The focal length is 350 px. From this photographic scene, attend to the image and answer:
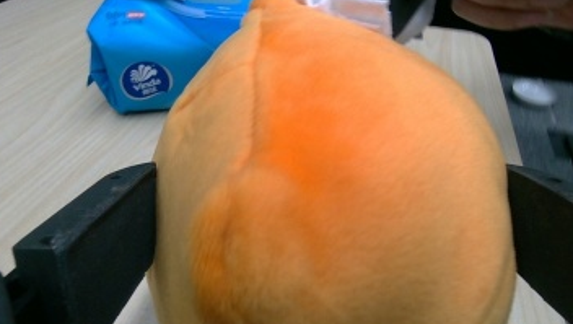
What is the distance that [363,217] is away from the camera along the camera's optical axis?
0.200ft

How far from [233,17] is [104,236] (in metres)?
0.228

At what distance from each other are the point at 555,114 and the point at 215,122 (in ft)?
5.425

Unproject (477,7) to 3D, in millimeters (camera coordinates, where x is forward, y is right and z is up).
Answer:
(185, 103, 83)

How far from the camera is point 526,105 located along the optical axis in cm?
137.5

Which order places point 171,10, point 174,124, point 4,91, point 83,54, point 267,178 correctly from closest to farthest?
point 267,178 < point 174,124 < point 171,10 < point 4,91 < point 83,54

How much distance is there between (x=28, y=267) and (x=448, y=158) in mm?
75

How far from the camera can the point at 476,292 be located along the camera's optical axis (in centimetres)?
6.2

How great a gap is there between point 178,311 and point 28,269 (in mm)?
29

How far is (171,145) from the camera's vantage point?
3.37 inches

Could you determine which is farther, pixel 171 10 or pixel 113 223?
pixel 171 10

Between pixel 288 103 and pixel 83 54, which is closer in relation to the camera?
pixel 288 103

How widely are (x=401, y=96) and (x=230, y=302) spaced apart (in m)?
0.050

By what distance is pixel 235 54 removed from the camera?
0.261 feet

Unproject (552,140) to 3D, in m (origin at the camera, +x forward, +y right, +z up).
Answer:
(1.224, 0.948, 0.075)

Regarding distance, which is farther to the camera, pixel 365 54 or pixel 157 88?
pixel 157 88

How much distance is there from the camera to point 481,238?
65 mm

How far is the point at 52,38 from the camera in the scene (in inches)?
14.88

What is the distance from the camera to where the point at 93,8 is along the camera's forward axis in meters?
0.439

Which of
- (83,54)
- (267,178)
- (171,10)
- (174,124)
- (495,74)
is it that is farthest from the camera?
(83,54)

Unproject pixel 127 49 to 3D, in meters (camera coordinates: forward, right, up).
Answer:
(0.242, -0.109, 0.077)

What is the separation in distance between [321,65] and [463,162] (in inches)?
1.33

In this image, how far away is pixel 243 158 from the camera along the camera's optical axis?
2.63 inches
